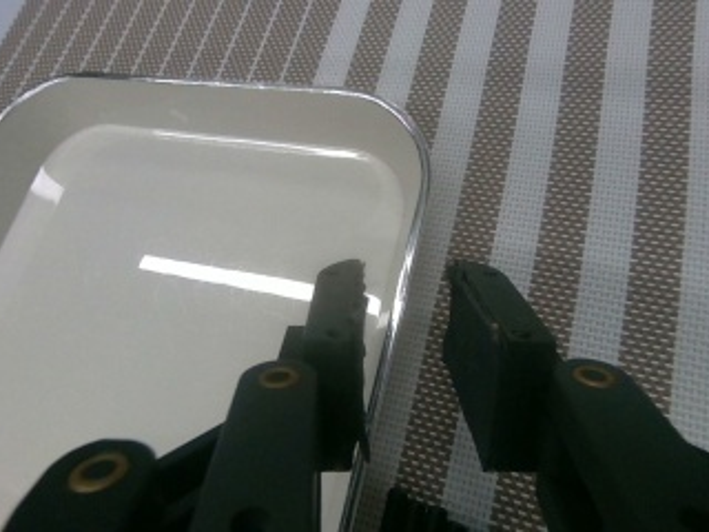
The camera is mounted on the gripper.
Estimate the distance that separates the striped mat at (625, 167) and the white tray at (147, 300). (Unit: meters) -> 0.144 m
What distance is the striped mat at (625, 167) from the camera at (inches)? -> 5.1 in
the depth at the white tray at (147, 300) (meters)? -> 0.149 m
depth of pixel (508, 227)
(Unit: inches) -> 5.2 in
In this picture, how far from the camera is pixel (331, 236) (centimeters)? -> 14.1 cm
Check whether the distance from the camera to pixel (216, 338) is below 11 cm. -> No
